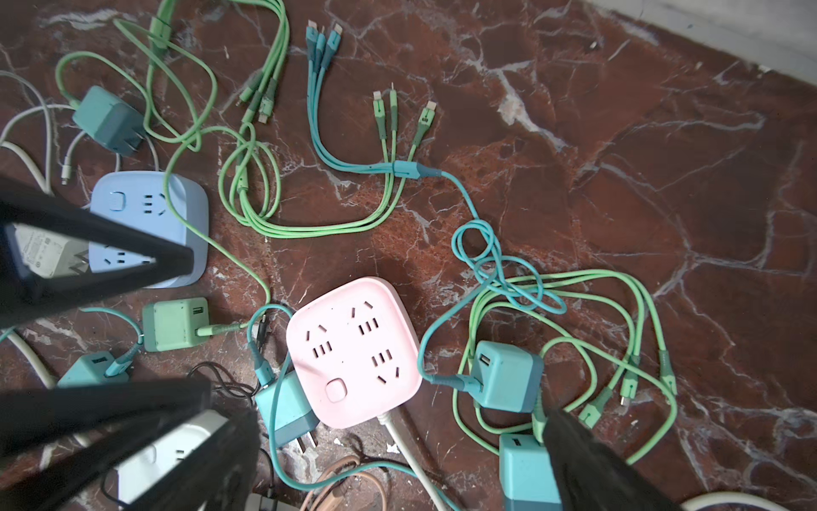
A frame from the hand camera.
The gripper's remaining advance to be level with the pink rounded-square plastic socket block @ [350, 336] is 0.117 m.
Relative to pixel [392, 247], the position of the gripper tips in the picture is lower.
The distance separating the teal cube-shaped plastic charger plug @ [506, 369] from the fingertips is 0.138 m.
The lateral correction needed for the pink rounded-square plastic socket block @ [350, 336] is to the left.
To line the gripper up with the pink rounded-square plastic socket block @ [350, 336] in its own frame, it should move 0.036 m to the left and 0.068 m down.
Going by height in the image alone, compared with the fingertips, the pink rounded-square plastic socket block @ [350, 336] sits higher.
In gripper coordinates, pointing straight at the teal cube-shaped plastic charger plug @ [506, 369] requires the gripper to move down.
